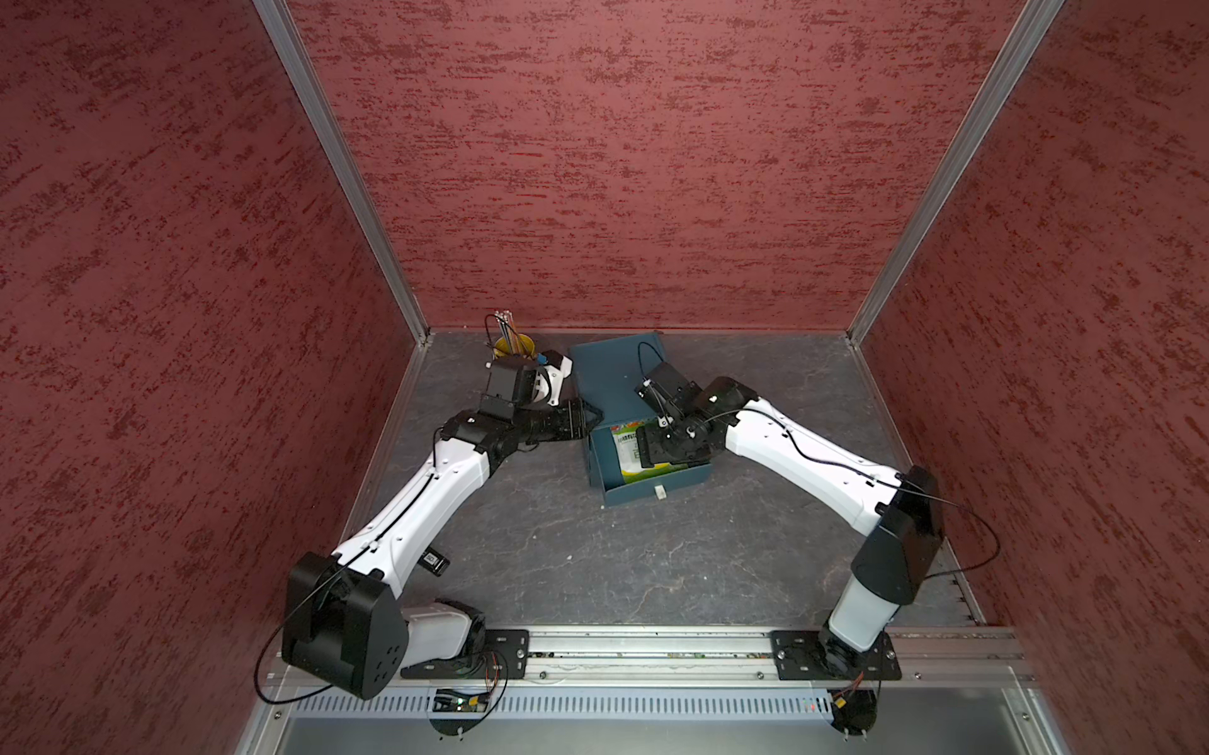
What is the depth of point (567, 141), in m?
0.877
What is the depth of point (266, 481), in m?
0.724
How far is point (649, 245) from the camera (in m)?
1.057
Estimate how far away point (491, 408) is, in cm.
62.8
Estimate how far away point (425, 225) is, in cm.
102.6
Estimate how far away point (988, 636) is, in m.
0.790
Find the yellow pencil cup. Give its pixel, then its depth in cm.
(521, 343), 107.9 cm
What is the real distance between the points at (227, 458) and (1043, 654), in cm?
127.7
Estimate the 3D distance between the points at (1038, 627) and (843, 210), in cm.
83.1
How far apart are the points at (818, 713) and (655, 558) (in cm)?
33.8
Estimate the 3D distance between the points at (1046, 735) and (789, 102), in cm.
111.5
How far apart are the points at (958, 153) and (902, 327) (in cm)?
37.8
